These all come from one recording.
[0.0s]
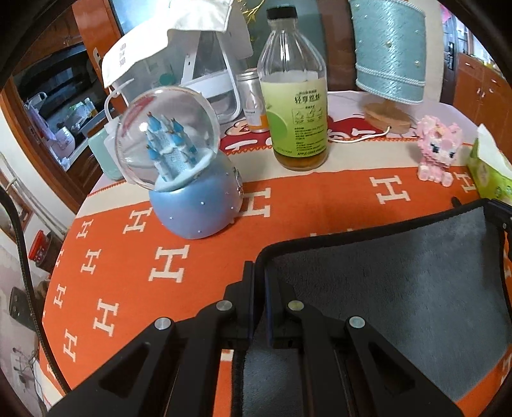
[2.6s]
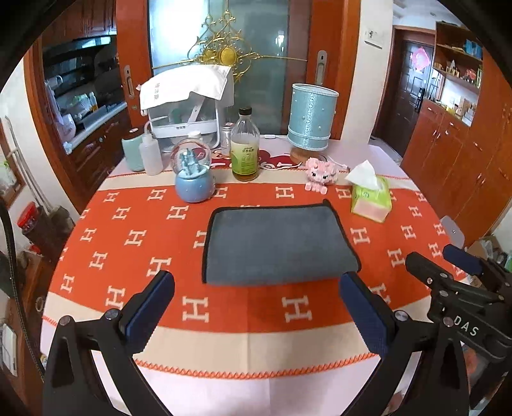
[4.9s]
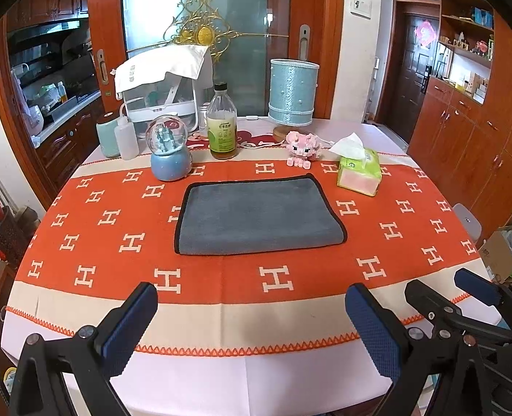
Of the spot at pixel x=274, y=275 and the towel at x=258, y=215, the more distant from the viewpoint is the towel at x=258, y=215.
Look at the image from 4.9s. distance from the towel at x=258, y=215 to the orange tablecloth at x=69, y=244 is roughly 16.5 in
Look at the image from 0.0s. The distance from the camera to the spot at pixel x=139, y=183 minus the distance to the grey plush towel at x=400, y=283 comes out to 1.3 in.
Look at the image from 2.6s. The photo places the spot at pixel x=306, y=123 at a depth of 19.4 in.
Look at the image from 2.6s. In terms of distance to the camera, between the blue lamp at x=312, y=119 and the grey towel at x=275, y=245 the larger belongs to the blue lamp.
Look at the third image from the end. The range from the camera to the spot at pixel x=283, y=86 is 6.2 in.
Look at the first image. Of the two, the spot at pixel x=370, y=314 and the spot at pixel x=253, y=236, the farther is the spot at pixel x=253, y=236.
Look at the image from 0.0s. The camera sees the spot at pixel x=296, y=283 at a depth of 5.8 in.
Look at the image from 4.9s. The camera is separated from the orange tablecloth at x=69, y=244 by 14.1 in.
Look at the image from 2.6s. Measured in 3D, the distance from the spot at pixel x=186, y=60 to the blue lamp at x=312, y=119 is 21.0 in.
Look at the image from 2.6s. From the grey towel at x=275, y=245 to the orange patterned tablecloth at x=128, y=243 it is 13.0 in.
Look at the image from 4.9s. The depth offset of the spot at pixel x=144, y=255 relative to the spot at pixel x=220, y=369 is 4.8 in.
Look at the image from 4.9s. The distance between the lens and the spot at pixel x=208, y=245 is 13.9 in.
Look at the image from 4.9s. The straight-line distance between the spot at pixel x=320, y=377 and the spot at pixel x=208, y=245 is 10.4 in.
